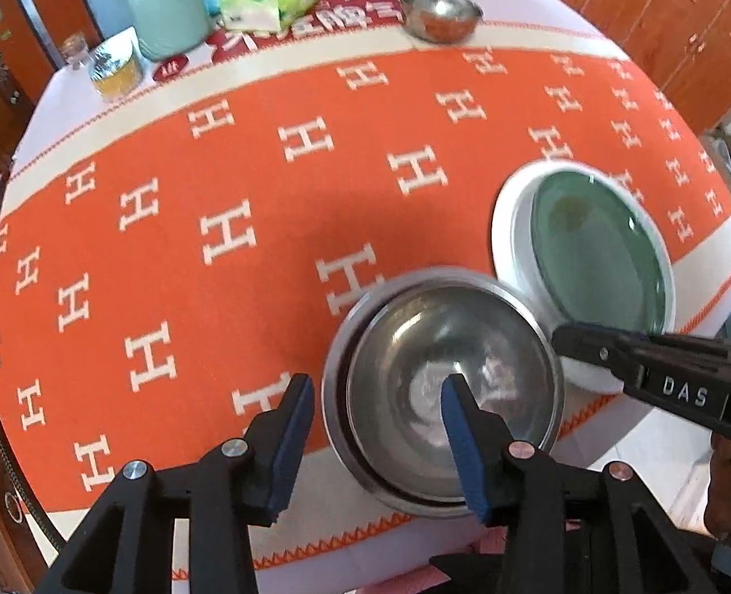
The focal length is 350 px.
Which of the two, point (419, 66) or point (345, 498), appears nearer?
point (345, 498)

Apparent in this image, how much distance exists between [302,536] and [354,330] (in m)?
0.155

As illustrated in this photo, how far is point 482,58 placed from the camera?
1.189ft

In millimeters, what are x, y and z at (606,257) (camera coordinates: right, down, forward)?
(213, -35, 252)

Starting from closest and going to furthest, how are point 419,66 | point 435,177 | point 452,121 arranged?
point 435,177
point 452,121
point 419,66

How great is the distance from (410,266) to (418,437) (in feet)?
0.430

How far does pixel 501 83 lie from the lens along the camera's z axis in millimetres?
347

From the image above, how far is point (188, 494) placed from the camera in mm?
65

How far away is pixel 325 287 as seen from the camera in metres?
0.255

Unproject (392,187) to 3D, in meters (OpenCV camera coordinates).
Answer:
(0.023, -0.093, 0.286)

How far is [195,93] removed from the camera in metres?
0.318

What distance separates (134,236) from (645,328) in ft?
1.532

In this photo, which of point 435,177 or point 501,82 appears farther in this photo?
point 501,82

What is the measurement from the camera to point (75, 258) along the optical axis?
251 millimetres

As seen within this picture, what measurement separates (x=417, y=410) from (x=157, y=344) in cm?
19.9

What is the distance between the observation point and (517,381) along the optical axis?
19.0cm

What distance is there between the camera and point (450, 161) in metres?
0.299

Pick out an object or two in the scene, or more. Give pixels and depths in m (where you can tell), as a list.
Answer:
- desk [320, 557]: 0.195 m
- orange cloth [179, 253]: 0.258 m
- small steel bowl [441, 13]
- wider steel bowl [339, 360]: 0.189 m
